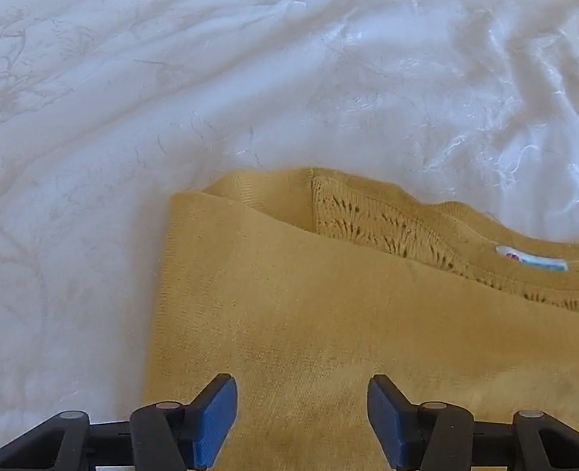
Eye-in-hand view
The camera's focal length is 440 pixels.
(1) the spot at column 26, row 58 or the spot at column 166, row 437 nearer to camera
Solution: spot at column 166, row 437
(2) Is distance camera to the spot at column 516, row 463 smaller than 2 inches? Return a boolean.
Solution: False
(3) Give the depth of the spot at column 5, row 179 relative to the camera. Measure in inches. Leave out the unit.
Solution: 8.1
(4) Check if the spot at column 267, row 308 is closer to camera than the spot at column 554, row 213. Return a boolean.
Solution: True
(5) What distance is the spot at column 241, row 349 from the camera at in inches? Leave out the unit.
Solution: 6.9
